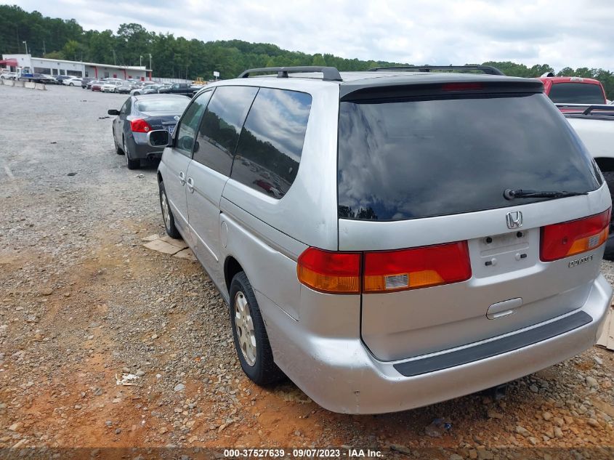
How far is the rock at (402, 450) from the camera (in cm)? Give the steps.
Edges: (390, 447), (411, 452)
Actual size ≈ 11.5 cm
Apparent size = √((411 − 390)² + (452 − 447)²) = 22 px
Focal length ≈ 470 px
Depth = focal length × actual size ÷ apparent size = 470 × 11.5 ÷ 22 = 245.7 cm
